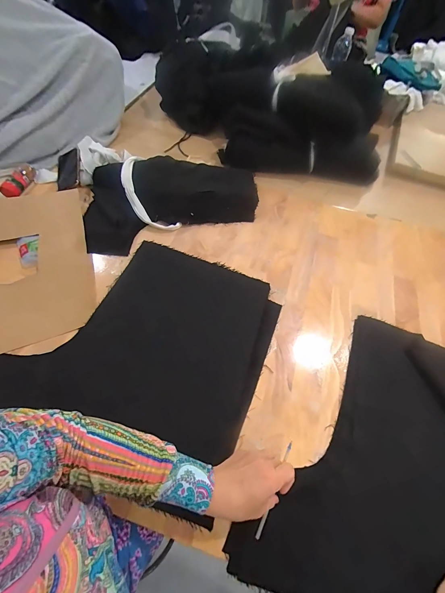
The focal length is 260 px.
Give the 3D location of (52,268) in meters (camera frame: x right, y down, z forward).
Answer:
(-0.366, -0.061, 0.550)

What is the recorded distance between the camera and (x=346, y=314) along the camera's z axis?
0.555m

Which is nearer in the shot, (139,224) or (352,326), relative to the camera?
(352,326)

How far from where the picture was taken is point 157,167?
0.666m

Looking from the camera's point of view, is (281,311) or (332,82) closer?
(281,311)

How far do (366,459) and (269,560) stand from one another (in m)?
0.201

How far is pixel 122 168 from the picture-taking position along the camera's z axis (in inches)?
25.56

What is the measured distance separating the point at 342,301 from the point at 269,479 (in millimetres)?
387

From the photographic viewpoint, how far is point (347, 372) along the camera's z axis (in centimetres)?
49.1

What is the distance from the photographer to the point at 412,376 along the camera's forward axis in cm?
47.4

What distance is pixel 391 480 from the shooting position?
0.378 m

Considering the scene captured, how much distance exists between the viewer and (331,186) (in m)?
0.786

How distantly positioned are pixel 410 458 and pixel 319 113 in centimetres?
88.8

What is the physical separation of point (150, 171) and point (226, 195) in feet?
0.671

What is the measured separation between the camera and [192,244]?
62.5 cm

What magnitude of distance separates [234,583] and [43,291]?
1098 millimetres

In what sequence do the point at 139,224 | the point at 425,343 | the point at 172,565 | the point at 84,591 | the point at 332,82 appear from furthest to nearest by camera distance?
the point at 172,565 > the point at 332,82 > the point at 139,224 > the point at 425,343 > the point at 84,591

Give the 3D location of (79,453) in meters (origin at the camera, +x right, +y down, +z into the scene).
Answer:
(-0.158, 0.173, 0.282)

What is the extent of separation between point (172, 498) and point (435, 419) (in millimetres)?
422

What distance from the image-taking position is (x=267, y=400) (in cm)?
46.2

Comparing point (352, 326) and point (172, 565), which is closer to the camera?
point (352, 326)

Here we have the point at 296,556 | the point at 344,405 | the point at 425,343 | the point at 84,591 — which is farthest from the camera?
the point at 425,343

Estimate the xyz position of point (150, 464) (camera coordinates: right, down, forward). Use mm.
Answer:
(-86, 202, 308)
